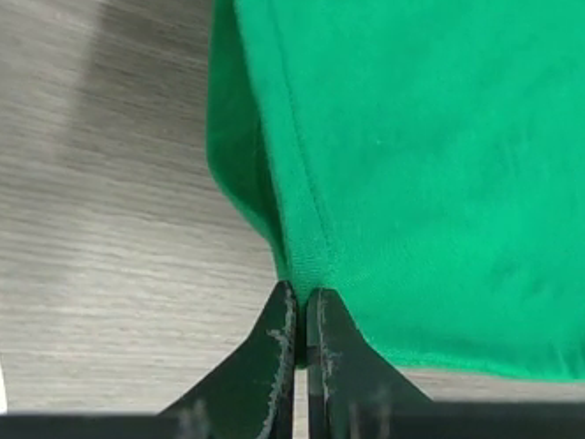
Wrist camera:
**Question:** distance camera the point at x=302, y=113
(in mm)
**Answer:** 282 mm.

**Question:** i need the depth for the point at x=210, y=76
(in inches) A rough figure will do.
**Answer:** 10 in.

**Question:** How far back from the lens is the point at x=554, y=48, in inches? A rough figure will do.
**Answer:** 14 in.

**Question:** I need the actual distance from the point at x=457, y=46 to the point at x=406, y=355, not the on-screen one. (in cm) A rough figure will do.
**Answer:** 15 cm.

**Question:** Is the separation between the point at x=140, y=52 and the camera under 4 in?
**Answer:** No.

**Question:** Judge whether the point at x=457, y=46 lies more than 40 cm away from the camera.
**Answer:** No.

